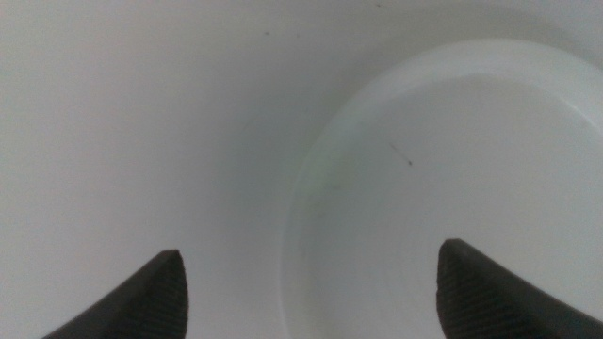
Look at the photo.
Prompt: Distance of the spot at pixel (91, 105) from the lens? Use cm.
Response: Roughly 18.3 cm

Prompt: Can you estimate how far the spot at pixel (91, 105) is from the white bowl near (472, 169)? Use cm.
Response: Roughly 17.1 cm

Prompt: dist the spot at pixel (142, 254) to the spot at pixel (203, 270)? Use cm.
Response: Roughly 2.7 cm

